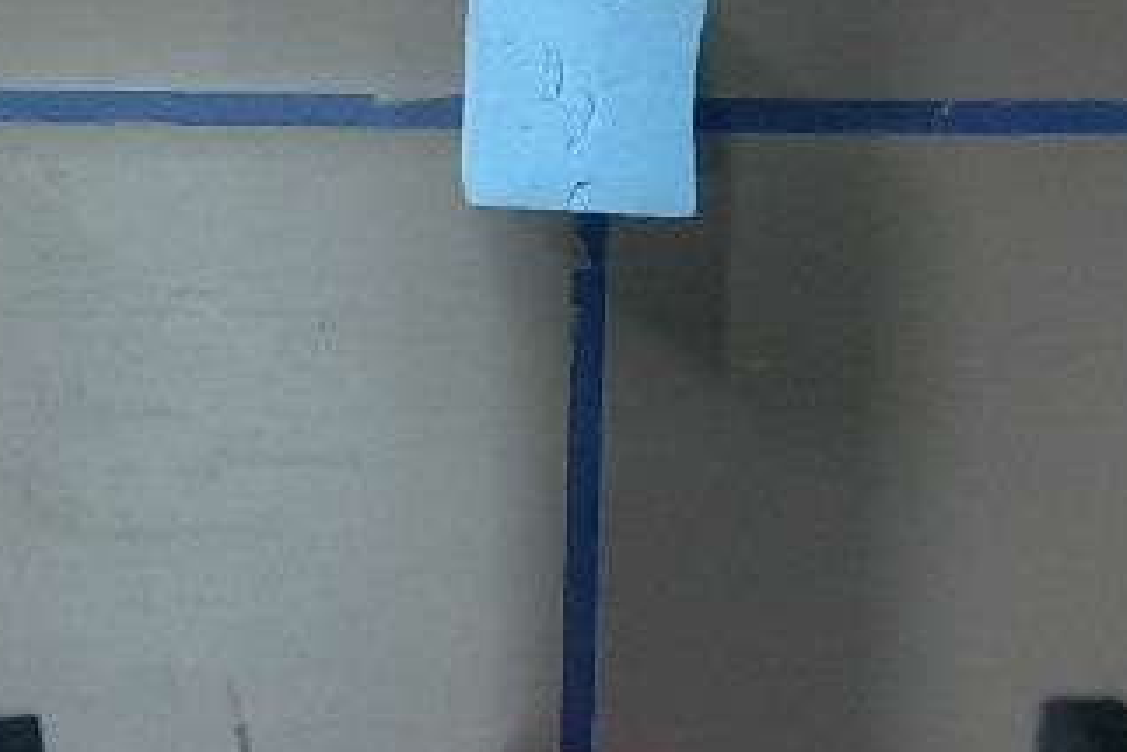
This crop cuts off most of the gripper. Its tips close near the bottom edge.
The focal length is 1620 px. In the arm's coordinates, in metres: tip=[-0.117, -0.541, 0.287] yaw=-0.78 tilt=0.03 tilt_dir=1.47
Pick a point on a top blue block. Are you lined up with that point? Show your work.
Top blue block: pixel (579, 64)
Where the gripper would land: (477, 258)
Gap right in the image ≈ 0.026 m
Gap up in the image ≈ 0.059 m
Image right, in the arm's axes = (cos(yaw), sin(yaw)) = (cos(-0.78), sin(-0.78)) = (0.711, -0.703)
Image up, in the arm's axes = (-sin(yaw), cos(yaw)) = (0.703, 0.711)
Move = gap right × image right + gap up × image up = 0.026 × (0.711, -0.703) + 0.059 × (0.703, 0.711) = (0.060, 0.024) m
Target = tip + move = (-0.117, -0.541) + (0.060, 0.024) = (-0.057, -0.517) m
Distance to move = √(0.060² + 0.024²) = 0.065 m
Lined up (within 0.02 m)? 0.065 ≥ 0.02, so no
